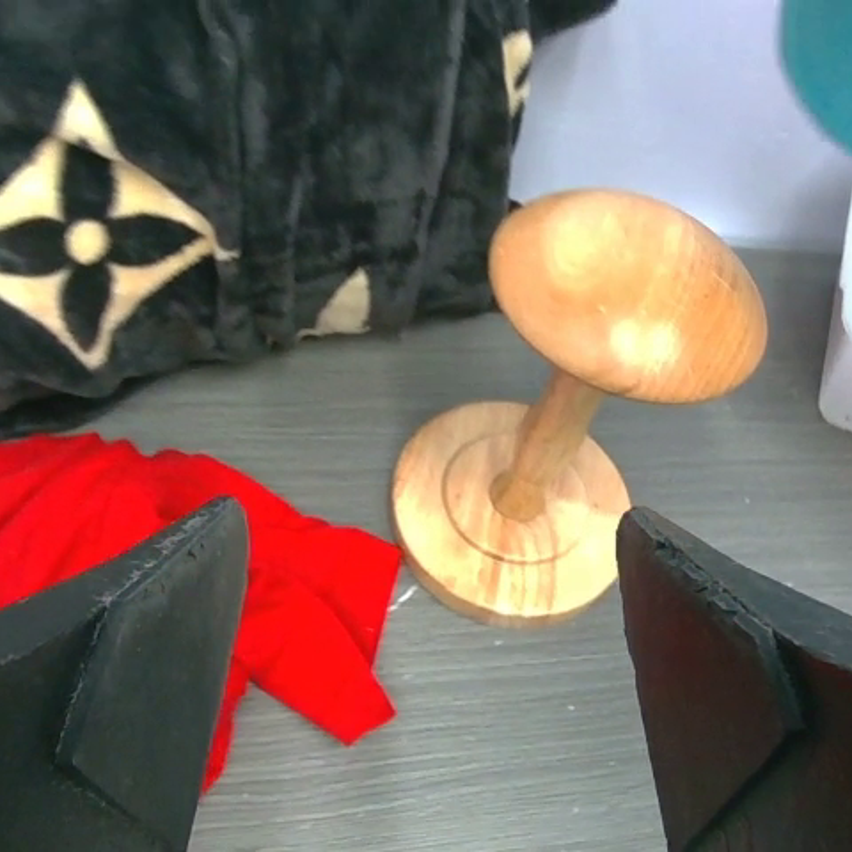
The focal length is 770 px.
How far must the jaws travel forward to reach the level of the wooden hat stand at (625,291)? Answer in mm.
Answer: ~147 millimeters
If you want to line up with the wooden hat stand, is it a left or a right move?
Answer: Right
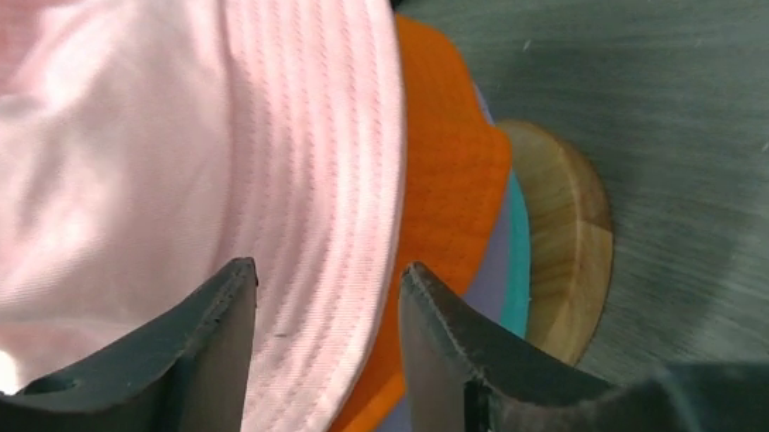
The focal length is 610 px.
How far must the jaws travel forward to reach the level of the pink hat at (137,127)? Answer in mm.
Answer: ~41 millimeters
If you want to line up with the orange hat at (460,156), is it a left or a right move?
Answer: Right
